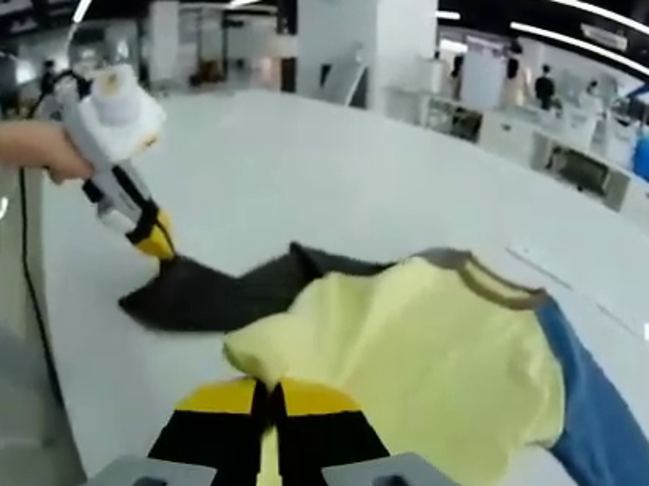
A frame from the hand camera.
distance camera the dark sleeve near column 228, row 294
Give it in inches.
13.2 inches.

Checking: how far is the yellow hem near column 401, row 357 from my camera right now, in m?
0.288 meters.

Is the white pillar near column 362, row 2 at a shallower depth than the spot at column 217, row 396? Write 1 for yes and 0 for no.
0

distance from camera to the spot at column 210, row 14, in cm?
556.8 centimeters.

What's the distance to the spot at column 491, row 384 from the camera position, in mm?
261 millimeters.

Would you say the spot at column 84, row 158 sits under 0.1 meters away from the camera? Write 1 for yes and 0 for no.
0

